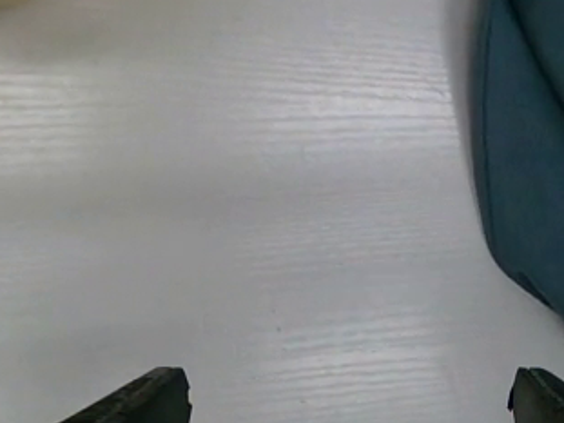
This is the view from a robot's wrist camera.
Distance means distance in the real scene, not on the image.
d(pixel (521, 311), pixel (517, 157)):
7.5 cm
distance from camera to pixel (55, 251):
28.1 cm
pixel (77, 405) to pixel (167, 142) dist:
11.0 cm
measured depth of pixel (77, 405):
28.6 cm
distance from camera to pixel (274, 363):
30.4 cm
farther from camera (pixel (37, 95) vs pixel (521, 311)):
Pixel (521, 311)
